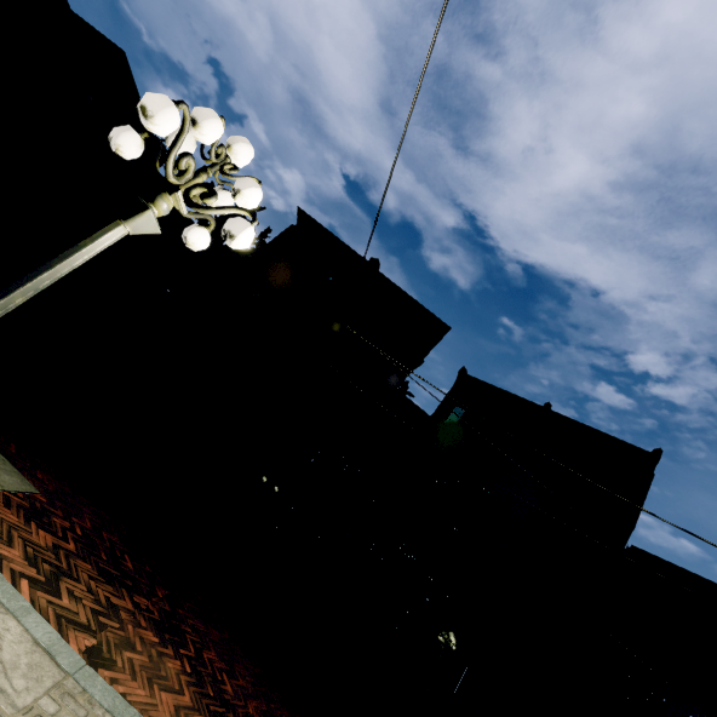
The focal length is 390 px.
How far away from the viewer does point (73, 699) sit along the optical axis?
104 inches

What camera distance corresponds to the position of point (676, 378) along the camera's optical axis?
78.2 m

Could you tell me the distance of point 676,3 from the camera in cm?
7719

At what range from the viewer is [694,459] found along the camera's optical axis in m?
73.5

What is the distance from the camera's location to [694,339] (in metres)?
78.1

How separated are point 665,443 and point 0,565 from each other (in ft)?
321

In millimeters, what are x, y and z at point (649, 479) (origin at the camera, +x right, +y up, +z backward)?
(13435, -5492, -17937)

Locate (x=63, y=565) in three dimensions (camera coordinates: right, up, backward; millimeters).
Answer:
(-3201, -2225, -4285)

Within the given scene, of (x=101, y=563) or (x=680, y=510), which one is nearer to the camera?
(x=101, y=563)

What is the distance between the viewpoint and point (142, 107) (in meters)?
2.42

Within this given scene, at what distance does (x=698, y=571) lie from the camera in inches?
2663

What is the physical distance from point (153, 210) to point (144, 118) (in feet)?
2.20

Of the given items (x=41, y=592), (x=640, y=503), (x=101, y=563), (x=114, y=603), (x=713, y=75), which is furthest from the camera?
(x=713, y=75)

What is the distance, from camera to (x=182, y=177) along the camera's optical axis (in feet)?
9.90

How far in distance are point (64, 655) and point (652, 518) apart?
94644 millimetres

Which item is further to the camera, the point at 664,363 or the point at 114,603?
the point at 664,363

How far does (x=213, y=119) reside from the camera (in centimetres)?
281

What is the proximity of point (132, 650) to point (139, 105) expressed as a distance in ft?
15.8

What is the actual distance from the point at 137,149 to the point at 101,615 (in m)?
4.50

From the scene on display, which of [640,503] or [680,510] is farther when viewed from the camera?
[680,510]

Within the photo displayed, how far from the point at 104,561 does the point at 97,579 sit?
0.60 m

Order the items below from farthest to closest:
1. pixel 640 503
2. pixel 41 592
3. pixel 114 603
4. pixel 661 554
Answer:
pixel 661 554 > pixel 640 503 > pixel 114 603 > pixel 41 592

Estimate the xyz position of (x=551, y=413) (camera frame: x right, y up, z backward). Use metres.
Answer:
(10.16, -2.82, -20.41)
